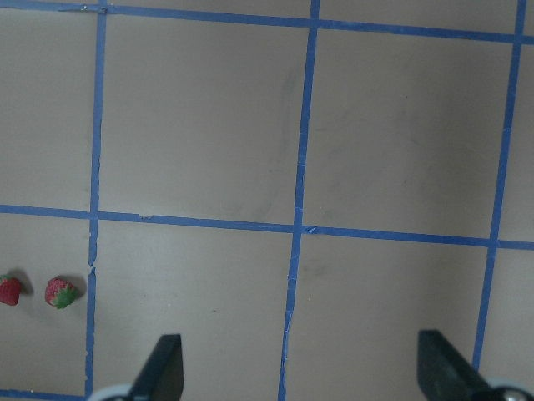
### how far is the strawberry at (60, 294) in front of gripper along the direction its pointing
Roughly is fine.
28 centimetres.

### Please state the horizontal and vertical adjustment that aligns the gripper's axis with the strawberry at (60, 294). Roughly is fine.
26 centimetres to the left and 8 centimetres down.

